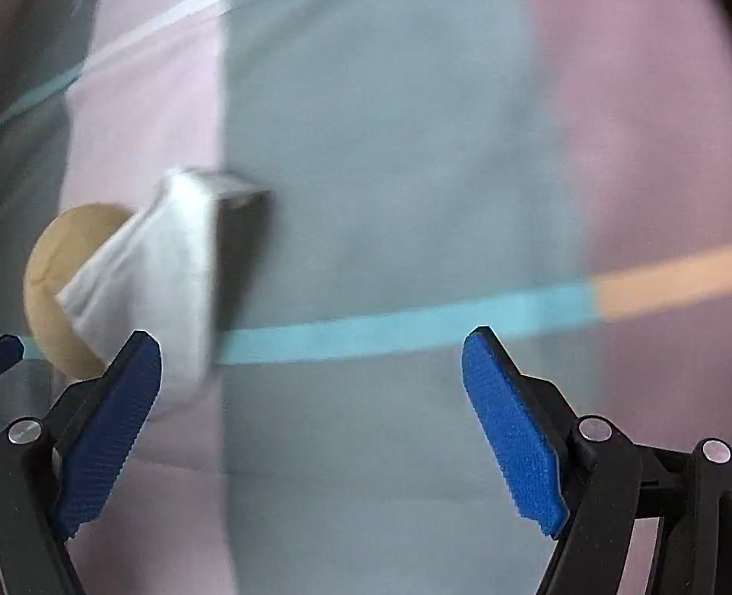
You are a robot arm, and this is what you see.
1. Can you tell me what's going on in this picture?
A gripper with two padded fingers is over a checked, multicoloured cloth, where a folded whitish piece of material partly covers a rounded tan object.
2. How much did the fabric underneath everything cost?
The photo can't tell me its price.
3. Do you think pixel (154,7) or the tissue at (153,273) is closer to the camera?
The tissue at (153,273) is nearer.
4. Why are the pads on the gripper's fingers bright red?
They're blue, not red.
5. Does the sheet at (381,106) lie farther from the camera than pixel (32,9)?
Nope.
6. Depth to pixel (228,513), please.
197 millimetres from the camera.
